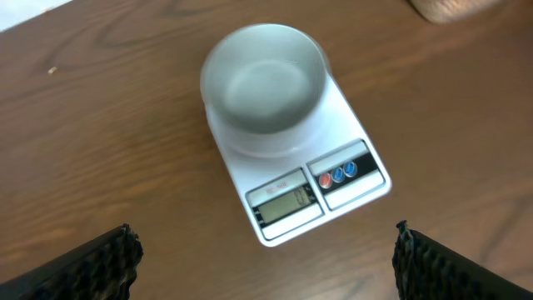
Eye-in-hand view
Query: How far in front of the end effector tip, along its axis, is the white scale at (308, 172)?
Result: 17.8 cm.
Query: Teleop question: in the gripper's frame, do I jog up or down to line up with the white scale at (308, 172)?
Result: Down.
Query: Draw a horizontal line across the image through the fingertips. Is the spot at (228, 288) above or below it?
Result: Below.
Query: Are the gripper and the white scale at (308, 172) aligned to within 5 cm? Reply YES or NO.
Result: NO.
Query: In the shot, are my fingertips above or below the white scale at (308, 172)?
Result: Below.
